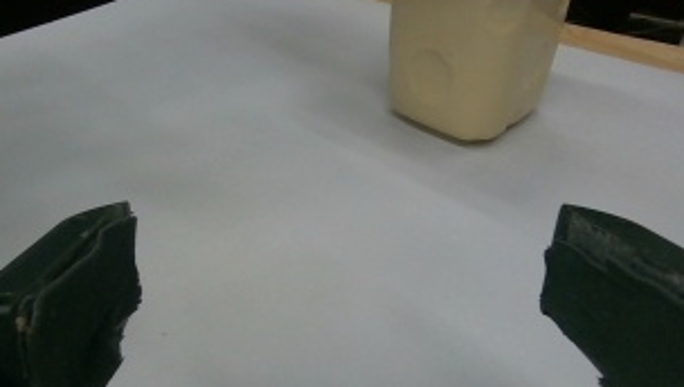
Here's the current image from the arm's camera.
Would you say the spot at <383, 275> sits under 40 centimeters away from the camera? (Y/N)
Y
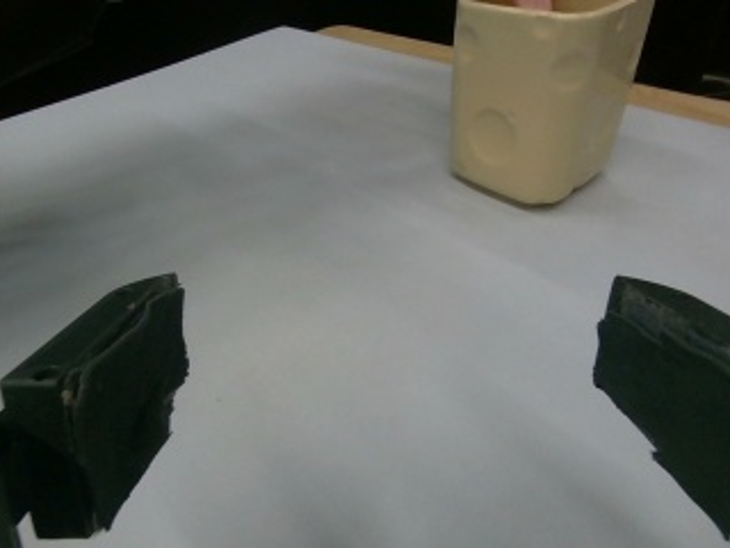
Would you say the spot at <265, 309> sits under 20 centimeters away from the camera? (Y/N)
N
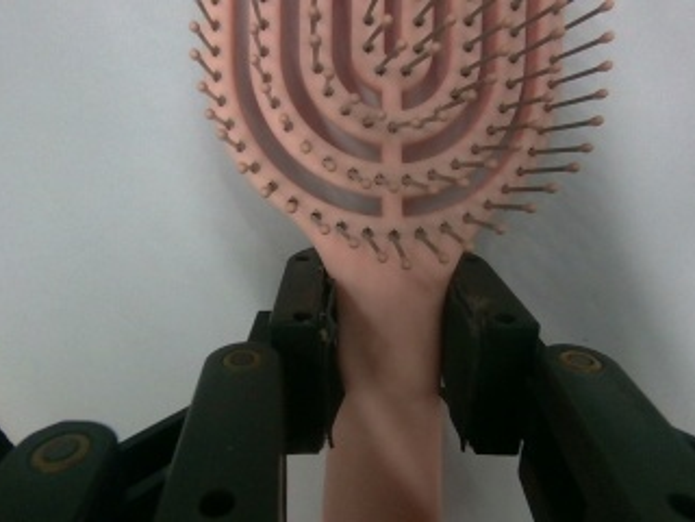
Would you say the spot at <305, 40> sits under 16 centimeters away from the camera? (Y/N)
Y
